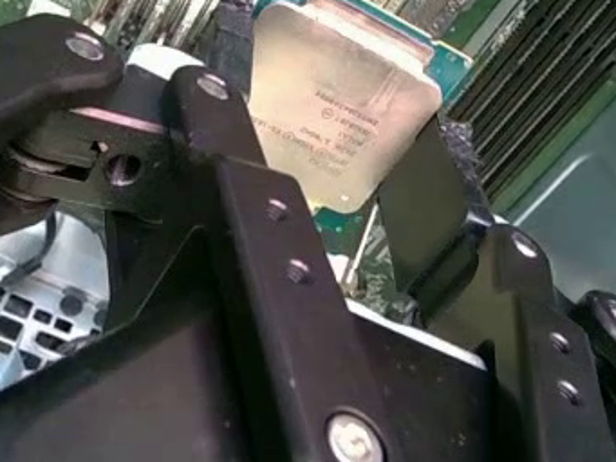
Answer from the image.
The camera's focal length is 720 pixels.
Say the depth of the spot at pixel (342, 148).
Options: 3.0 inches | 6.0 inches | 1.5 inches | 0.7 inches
6.0 inches
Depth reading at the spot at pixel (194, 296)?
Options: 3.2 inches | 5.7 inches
3.2 inches
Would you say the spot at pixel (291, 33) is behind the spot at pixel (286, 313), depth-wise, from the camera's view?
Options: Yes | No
Yes
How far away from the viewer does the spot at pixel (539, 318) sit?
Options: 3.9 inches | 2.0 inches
3.9 inches
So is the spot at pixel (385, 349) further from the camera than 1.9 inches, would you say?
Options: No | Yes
Yes
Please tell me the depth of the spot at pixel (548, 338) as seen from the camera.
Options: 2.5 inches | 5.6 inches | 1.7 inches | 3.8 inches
3.8 inches
